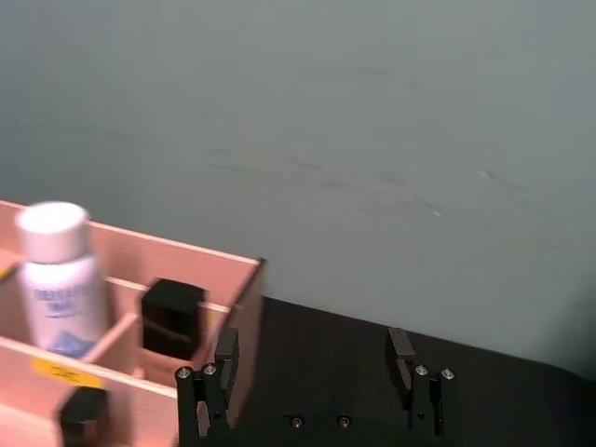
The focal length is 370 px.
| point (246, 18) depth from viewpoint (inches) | 14.6 |
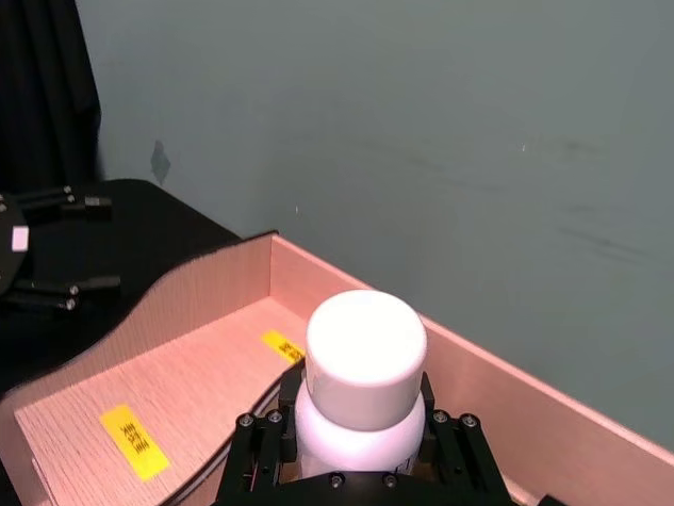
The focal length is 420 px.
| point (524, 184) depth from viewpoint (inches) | 12.9 |
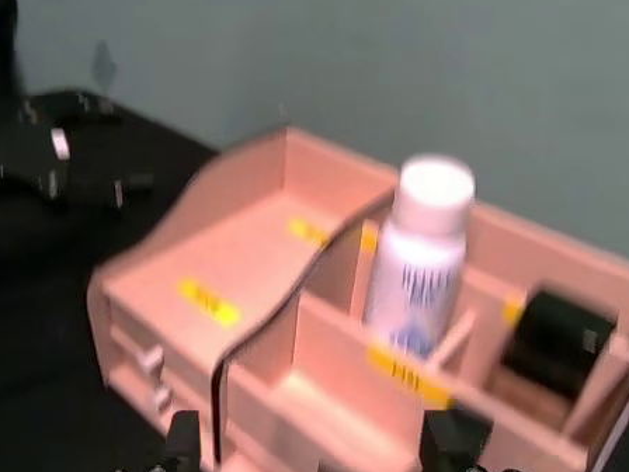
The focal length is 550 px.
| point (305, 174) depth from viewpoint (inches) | 16.9 |
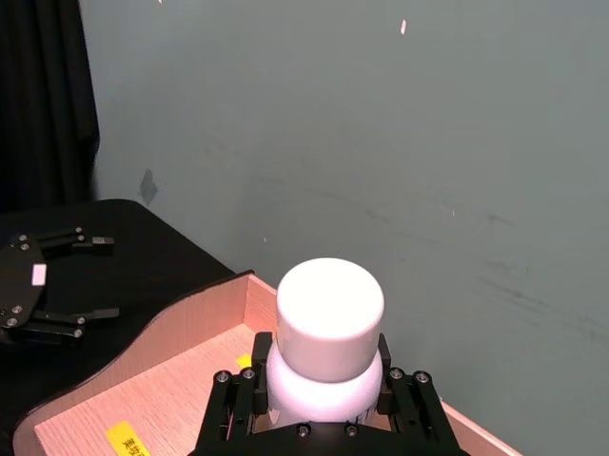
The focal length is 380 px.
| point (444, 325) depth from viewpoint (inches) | 15.2 |
